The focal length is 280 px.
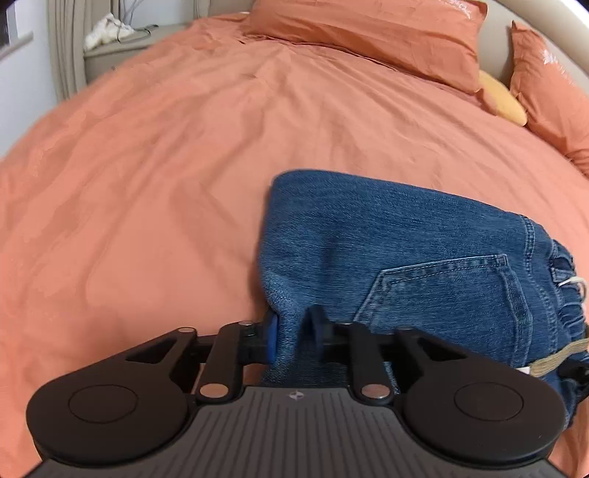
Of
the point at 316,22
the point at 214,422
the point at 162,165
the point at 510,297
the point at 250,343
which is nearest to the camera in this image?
the point at 214,422

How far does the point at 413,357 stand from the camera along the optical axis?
0.074 metres

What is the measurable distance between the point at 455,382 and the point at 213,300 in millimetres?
157

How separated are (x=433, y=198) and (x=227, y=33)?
76.0 centimetres

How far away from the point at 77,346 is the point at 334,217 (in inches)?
8.34

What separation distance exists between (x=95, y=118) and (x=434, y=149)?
508 mm

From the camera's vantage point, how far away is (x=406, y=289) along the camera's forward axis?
0.531ft

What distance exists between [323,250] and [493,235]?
0.148 metres

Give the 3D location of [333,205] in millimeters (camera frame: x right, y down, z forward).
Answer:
(28, -31, 193)

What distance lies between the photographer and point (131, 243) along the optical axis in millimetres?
193

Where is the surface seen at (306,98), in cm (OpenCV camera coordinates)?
(1.8, -22.9, 37.3)

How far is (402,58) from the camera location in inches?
21.12

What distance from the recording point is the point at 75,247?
18.1cm

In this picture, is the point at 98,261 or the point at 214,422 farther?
the point at 98,261

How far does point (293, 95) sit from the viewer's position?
37.3 cm

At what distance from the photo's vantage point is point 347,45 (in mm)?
555

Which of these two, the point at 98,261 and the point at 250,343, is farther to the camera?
the point at 98,261

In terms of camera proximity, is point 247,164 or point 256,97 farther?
point 256,97

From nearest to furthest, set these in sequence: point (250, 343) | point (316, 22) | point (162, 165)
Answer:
point (250, 343), point (162, 165), point (316, 22)

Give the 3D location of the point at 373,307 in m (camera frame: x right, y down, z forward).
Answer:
(0.048, 0.036, 0.157)

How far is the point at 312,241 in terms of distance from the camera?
0.186 metres

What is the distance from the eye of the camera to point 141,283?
17.7cm

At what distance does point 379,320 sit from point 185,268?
13.9 centimetres
